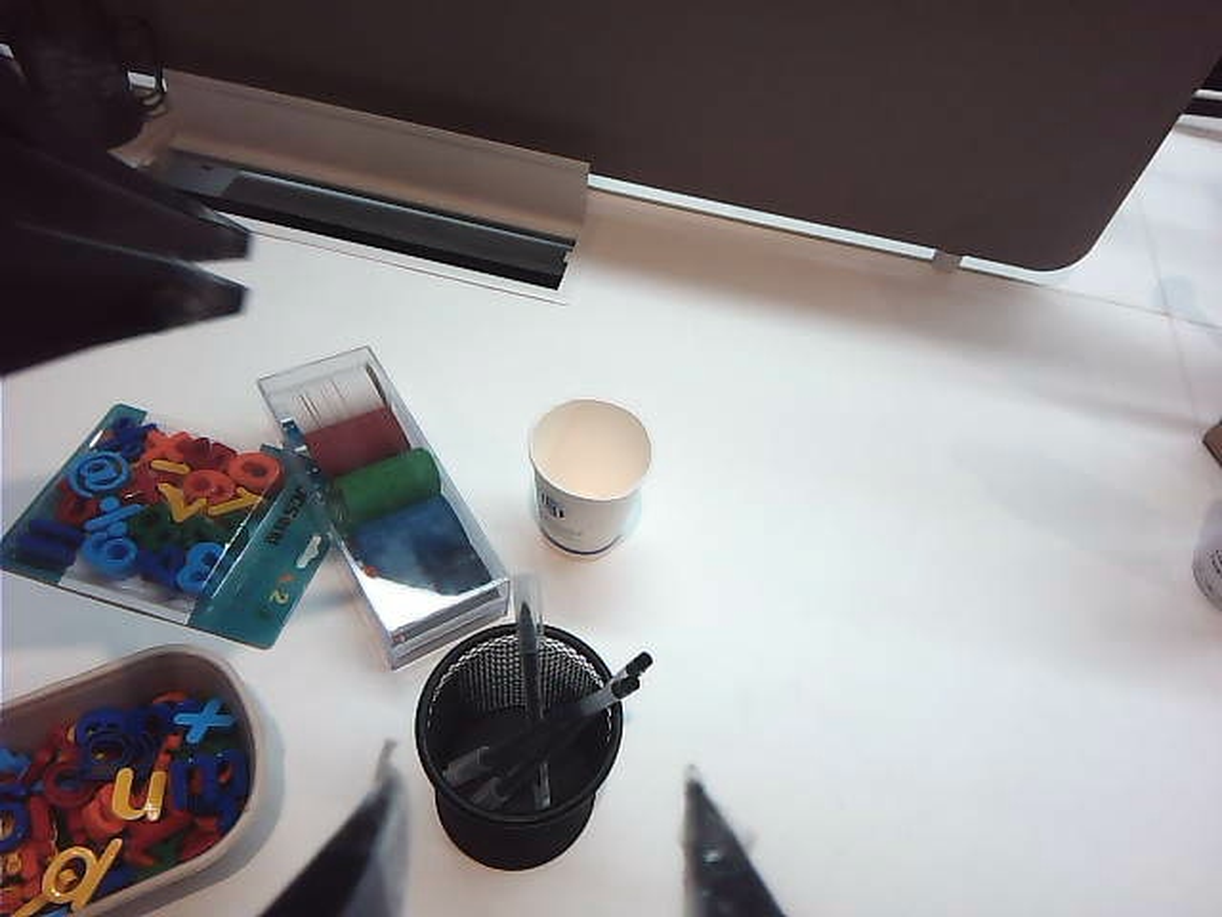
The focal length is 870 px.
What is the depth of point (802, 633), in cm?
53.5
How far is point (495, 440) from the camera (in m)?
0.600
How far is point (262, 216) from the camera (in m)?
0.717
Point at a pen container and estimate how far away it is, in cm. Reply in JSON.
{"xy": [472, 702], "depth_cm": 44.2}
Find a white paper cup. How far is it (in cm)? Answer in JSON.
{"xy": [592, 449], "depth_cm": 50.6}
